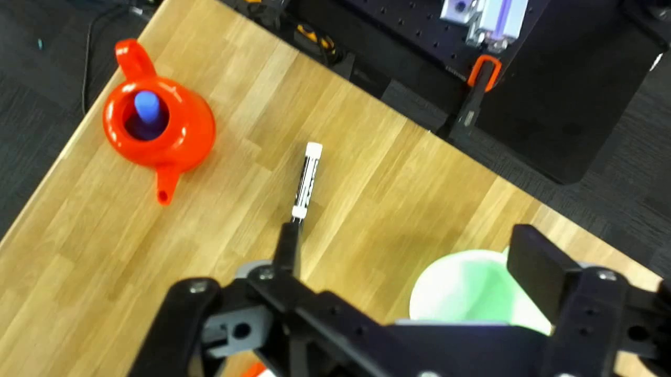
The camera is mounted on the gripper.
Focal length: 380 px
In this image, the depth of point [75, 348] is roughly 46.7 cm.
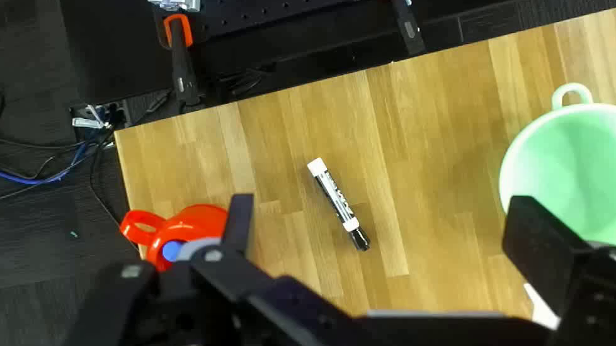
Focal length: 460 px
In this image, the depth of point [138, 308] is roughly 9.7 cm.
